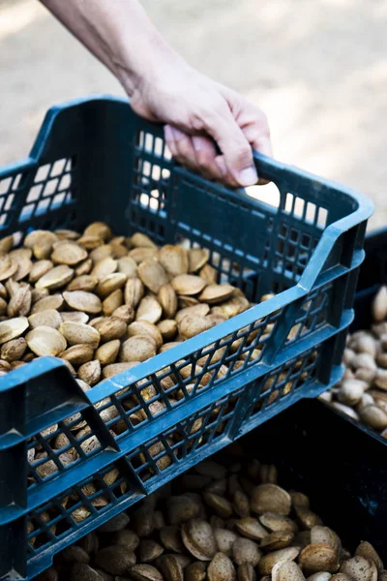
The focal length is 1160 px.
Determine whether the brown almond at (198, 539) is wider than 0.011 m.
Yes.

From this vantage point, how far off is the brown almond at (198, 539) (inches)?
Approx. 33.0 in.

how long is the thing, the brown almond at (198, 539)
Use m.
Approx. 0.032 m.

